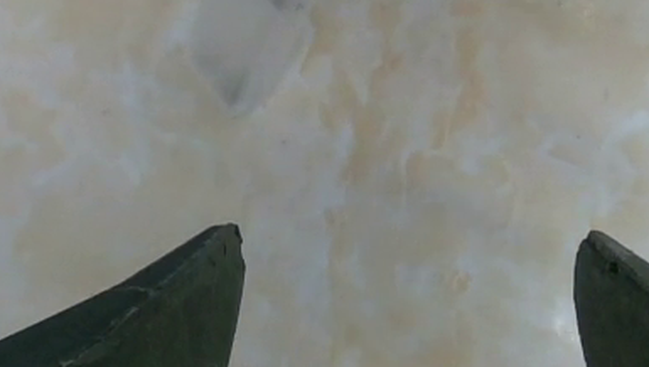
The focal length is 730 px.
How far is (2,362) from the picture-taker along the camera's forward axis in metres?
0.09

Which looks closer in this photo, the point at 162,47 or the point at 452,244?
the point at 452,244

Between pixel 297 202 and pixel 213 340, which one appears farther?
pixel 297 202

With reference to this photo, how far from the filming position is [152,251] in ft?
0.94

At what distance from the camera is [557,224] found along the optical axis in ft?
0.84

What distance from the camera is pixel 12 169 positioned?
30.0 cm

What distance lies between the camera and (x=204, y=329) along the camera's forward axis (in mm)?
127

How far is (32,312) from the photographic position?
292mm

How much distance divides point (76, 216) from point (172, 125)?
5.1 cm

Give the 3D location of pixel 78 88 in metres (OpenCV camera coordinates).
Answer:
(-0.097, -0.038, 0.299)

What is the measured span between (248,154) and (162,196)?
3.7 centimetres

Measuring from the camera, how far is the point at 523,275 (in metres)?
0.26

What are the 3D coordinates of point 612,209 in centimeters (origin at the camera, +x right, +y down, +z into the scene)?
(10.4, 1.0, 25.3)

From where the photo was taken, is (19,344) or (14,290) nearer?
(19,344)

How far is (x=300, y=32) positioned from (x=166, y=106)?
6.0cm

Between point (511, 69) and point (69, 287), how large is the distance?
0.612 ft

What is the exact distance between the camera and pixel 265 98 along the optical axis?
0.28m

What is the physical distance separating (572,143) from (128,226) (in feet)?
0.56

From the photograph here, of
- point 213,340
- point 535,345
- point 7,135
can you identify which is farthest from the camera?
point 7,135

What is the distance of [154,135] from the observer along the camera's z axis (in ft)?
0.95

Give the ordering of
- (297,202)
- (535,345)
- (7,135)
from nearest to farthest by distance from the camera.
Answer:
(535,345), (297,202), (7,135)

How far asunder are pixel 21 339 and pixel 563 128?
211 mm

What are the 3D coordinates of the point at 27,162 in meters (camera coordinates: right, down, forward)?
(-0.116, -0.009, 0.299)
